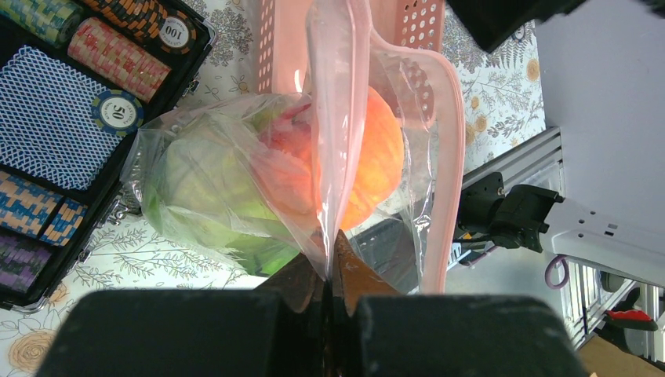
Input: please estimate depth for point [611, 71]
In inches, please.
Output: Its depth is about 23.2 in.
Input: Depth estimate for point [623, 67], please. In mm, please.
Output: It's 573 mm away.
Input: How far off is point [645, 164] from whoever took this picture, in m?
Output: I'd estimate 0.604 m.
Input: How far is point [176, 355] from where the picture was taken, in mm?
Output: Somewhere near 30 mm.
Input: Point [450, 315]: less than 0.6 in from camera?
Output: no
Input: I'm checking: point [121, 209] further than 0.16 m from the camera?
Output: yes
